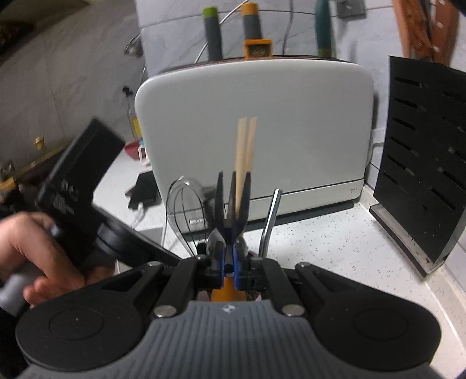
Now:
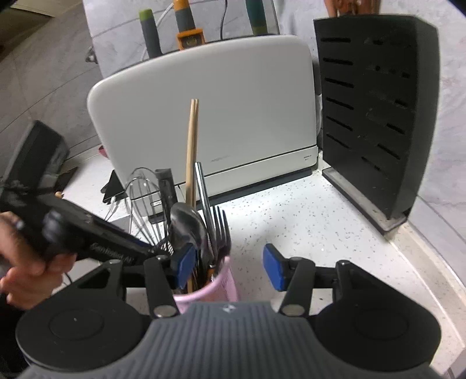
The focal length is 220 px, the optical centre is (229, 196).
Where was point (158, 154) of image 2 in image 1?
[209, 169]
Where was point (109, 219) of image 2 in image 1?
[136, 227]
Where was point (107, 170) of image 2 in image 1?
[133, 172]
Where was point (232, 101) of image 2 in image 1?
[296, 124]
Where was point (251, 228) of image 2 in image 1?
[297, 259]
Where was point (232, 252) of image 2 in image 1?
hidden
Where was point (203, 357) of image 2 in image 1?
on the gripper
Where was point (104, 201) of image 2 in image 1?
[129, 206]
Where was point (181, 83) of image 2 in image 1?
[247, 96]
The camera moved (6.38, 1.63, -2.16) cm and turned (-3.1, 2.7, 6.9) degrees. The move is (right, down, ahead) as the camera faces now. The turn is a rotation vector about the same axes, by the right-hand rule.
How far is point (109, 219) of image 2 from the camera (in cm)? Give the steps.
Match in image 1: (136, 227)
Lens distortion: too large to triangulate
Depth ≈ 45.6 cm
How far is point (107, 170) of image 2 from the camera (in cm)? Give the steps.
Match in image 1: (133, 172)
Lens distortion: too large to triangulate
Depth ≈ 68.2 cm
